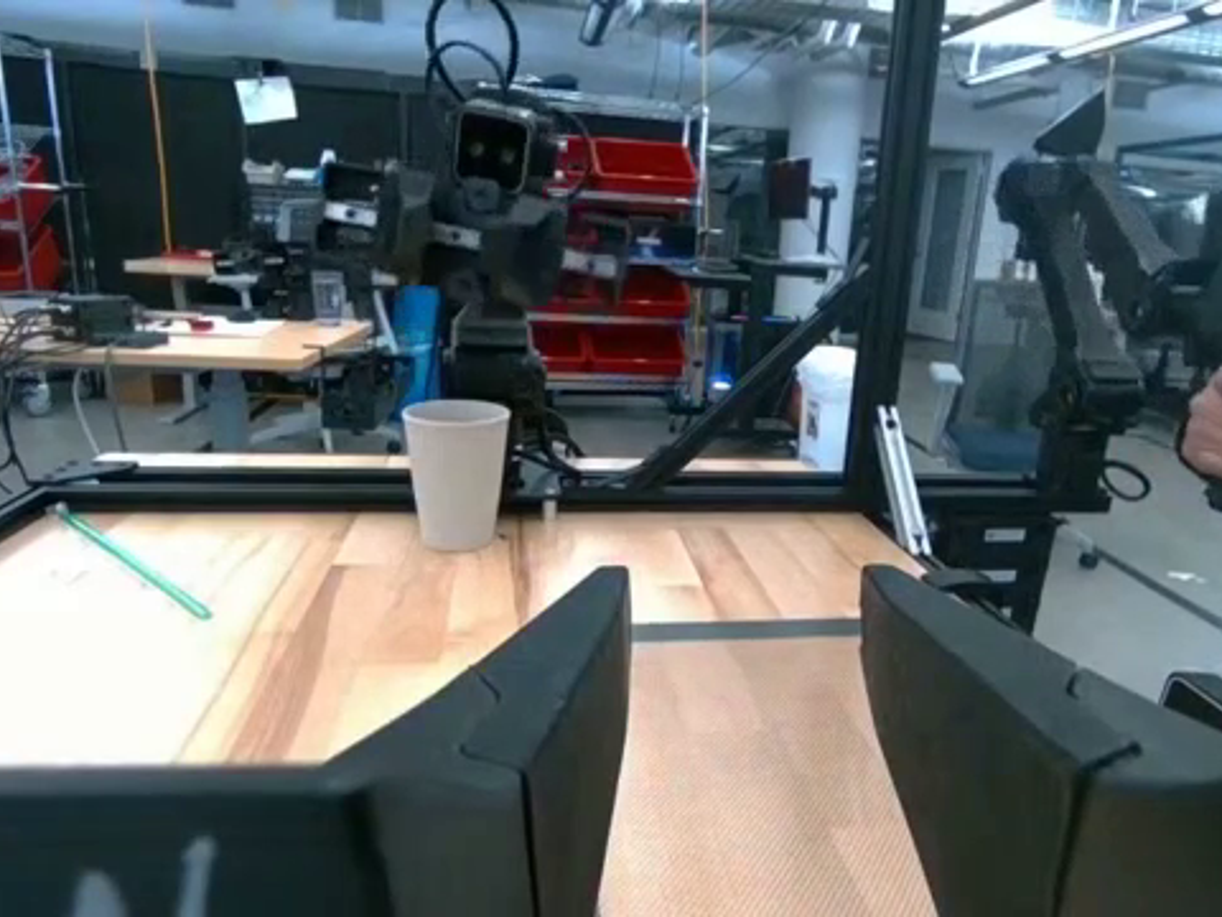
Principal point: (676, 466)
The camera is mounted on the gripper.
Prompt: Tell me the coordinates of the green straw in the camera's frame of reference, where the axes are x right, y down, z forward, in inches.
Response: (-17.4, 2.2, 24.7)

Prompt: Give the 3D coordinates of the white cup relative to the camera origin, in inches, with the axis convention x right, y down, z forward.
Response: (-6.5, -1.1, 24.5)

